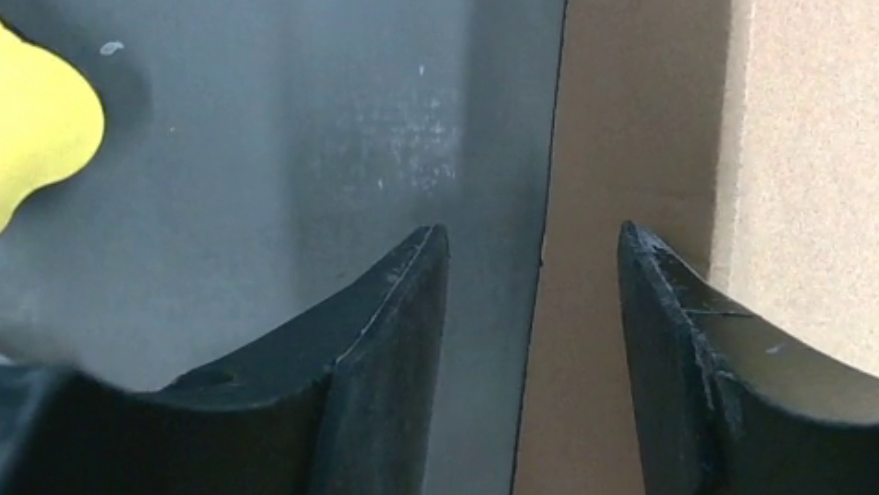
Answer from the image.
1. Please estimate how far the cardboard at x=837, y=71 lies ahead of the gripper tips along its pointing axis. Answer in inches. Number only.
1.0
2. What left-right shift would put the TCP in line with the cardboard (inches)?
2.4 right
